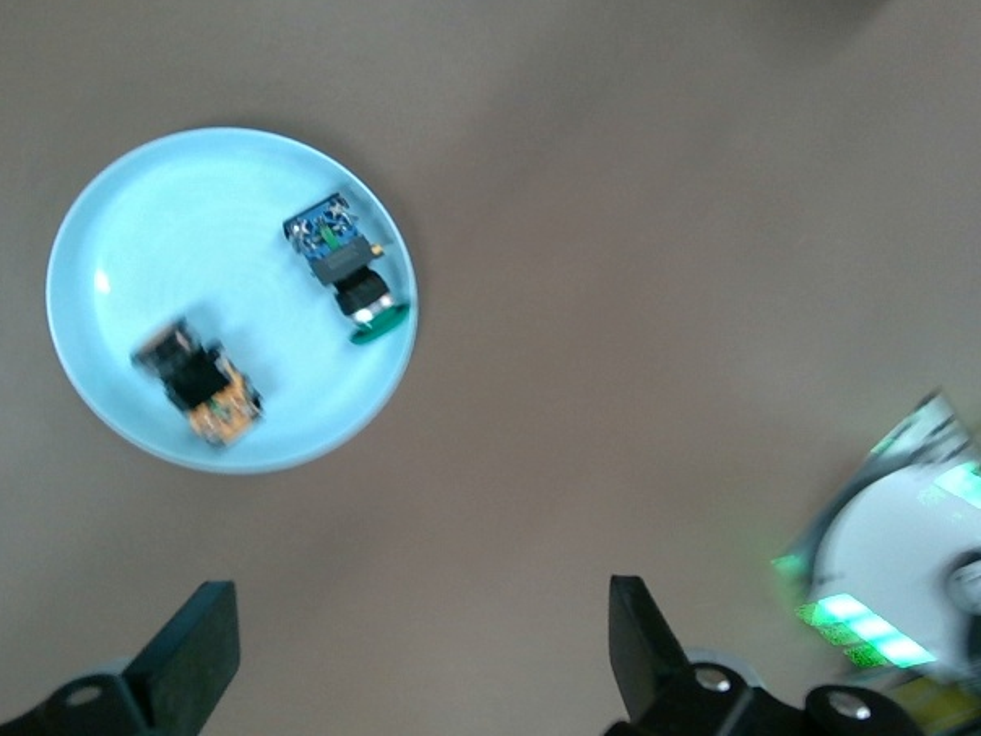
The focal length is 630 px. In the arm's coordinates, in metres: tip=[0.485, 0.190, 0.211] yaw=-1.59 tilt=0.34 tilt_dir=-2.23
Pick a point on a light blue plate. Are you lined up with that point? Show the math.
Light blue plate: at (171, 236)
Where the gripper would land: (343, 355)
Gap right in the picture ≈ -0.084 m
Gap up in the picture ≈ 0.074 m
Picture right, in the arm's axes = (cos(yaw), sin(yaw)) = (cos(-1.59), sin(-1.59)) = (-0.019, -1.000)
Picture up, in the arm's axes = (-sin(yaw), cos(yaw)) = (1.000, -0.019)
Move = gap right × picture right + gap up × picture up = -0.084 × (-0.019, -1.000) + 0.074 × (1.000, -0.019) = (0.076, 0.083) m
Goal = tip + move = (0.485, 0.190) + (0.076, 0.083) = (0.561, 0.273) m
Distance to move = √(0.076² + 0.083²) = 0.113 m
Lined up (within 0.02 m)? 0.113 ≥ 0.02, so no
